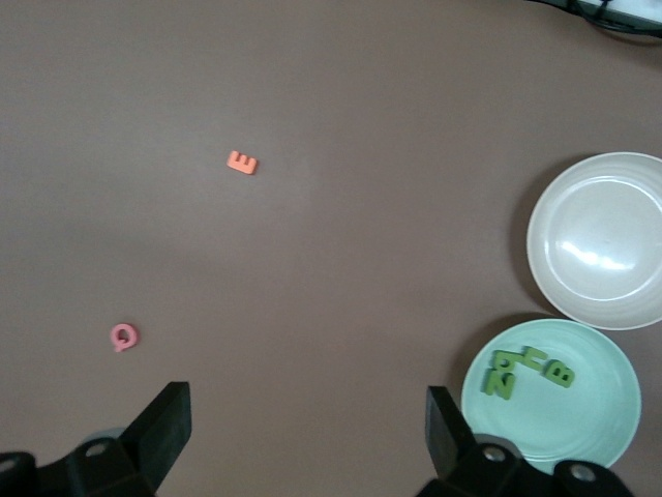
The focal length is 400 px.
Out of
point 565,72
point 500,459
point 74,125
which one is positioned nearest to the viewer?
point 500,459

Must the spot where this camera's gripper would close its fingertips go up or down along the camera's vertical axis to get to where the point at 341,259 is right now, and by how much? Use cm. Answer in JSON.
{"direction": "up", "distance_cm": 5.5}

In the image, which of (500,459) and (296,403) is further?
(296,403)

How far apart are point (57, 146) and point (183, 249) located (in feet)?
0.69

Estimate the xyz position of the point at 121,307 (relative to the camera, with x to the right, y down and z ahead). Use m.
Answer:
(-0.276, 0.070, 0.517)

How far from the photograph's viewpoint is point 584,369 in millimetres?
472

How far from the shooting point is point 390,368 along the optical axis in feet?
1.62

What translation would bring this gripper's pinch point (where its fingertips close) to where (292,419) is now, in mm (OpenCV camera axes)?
(-43, 150, 345)

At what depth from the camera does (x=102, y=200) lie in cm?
51.0

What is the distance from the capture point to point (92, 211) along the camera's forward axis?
1.678 ft

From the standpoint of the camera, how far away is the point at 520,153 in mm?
468

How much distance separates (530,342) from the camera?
475mm

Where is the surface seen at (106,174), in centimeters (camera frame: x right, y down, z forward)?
(-29.1, -10.0, 50.7)

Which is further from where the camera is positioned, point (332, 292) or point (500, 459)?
point (332, 292)

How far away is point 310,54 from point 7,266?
0.48m

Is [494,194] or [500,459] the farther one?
[494,194]

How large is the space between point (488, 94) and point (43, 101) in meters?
0.55

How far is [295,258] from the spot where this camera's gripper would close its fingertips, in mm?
338

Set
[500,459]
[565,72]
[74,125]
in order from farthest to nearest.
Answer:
[74,125] → [565,72] → [500,459]

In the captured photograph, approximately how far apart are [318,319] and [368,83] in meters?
0.29

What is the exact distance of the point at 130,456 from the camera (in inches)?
4.31

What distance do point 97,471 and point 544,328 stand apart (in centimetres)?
48.1

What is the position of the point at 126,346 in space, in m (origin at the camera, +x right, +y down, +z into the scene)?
(-0.267, 0.120, 0.513)

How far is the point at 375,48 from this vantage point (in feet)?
1.55

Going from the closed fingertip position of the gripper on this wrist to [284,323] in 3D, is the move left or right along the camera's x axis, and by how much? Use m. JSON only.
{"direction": "left", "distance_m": 0.051}

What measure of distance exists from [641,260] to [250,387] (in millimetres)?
493

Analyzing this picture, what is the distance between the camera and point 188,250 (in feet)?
1.66
